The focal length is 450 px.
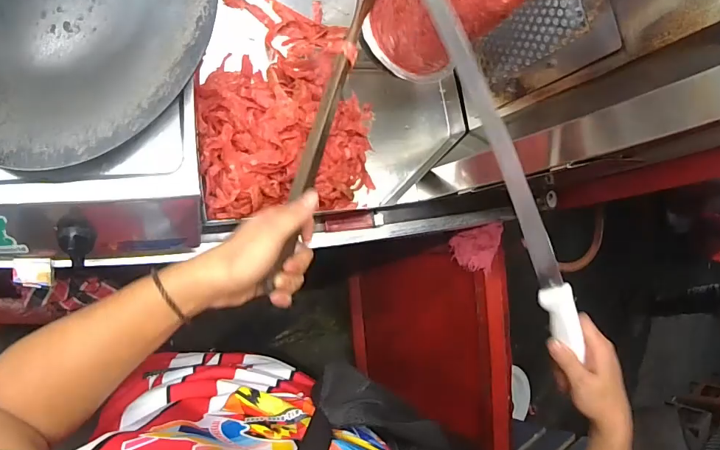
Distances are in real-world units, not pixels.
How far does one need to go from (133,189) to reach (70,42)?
158 mm

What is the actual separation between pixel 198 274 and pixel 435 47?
324mm

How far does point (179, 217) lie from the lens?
0.564 metres

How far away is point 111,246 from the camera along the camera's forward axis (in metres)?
0.439

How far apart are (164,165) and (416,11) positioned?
11.45 inches

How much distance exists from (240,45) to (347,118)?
0.546ft

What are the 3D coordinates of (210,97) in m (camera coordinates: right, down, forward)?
(-0.176, -0.145, 0.494)

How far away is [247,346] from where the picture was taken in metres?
1.481

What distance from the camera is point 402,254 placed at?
112.5 centimetres

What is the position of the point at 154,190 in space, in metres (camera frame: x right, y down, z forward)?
(-0.200, -0.028, 0.409)

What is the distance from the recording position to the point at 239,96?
48.7cm

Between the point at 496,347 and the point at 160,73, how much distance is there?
26.21 inches

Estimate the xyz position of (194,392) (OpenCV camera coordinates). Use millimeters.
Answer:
(-164, 173, 414)

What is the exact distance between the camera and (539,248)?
425 millimetres

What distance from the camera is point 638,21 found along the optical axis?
13.43 inches

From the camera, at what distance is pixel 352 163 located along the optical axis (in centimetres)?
55.2

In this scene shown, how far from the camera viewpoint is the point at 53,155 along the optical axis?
12.60 inches

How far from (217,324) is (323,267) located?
0.536 m
